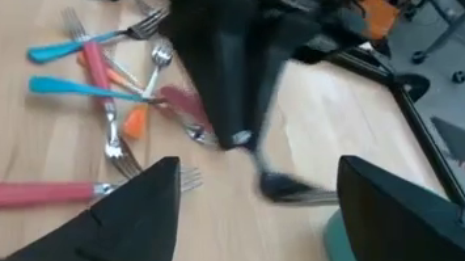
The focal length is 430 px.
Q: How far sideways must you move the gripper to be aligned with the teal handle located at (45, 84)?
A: 17.2 cm to the left.
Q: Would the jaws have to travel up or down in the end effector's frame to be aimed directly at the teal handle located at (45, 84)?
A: It's down in the gripper's frame.
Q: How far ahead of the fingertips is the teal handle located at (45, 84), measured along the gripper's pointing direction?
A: Something like 27.5 cm.
